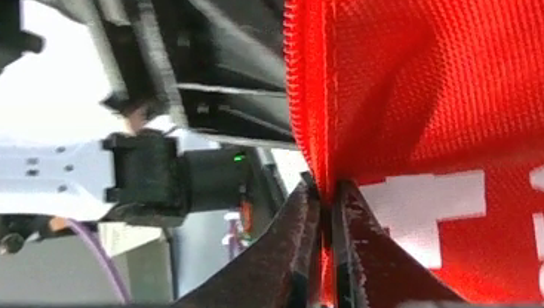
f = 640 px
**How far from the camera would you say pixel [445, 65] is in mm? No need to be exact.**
136 mm

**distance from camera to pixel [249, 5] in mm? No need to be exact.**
206 mm

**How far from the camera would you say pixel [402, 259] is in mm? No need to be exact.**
95 mm

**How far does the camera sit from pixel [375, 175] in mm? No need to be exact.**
147 mm

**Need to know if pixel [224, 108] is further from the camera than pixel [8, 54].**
no

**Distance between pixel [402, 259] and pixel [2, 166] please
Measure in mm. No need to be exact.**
501 mm

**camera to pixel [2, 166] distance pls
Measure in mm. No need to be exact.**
537 mm

